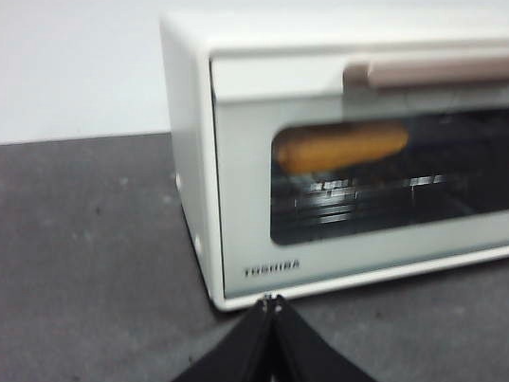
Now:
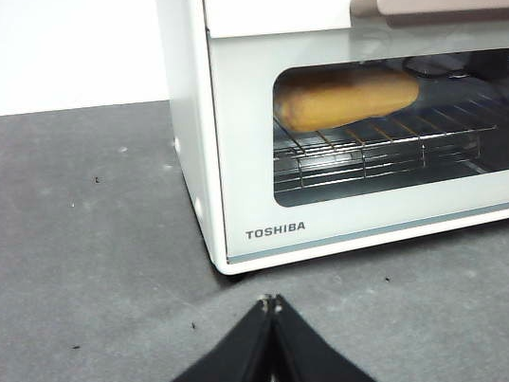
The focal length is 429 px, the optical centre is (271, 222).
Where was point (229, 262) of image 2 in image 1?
[226, 297]
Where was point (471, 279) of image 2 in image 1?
[459, 316]
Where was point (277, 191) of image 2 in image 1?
[273, 230]
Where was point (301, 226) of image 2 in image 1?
[296, 263]
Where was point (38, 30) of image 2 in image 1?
[45, 64]
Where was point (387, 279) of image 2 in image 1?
[378, 315]
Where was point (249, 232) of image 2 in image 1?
[247, 269]
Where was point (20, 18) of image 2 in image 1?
[28, 52]
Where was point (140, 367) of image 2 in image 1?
out of view
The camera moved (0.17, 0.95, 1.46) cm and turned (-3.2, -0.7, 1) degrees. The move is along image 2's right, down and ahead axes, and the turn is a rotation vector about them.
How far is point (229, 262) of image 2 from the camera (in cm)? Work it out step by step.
In image 1: (226, 297)
Lens distortion: small
Corrected for the turn = (226, 297) rotated by (3.2, 0.7, -1) degrees = (233, 273)
Shift in y = 273 − 262 = 11 px
Pixels from centre = 273 − 222 = 51 px
Depth = (focal length × move down − pixels from centre × move ahead) / shift = (429 × 0.95 − 51 × 1.46) / 11 = (407.55 − 74.46) / 11 = 333.09 / 11 = 30.3 cm
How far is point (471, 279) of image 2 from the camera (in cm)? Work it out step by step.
In image 1: (459, 316)
Lens distortion: small
Corrected for the turn = (459, 316) rotated by (3.2, 0.7, -1) degrees = (465, 288)
Shift in y = 288 − 279 = 9 px, too small to triangulate
Depth ≈ 32.5 cm
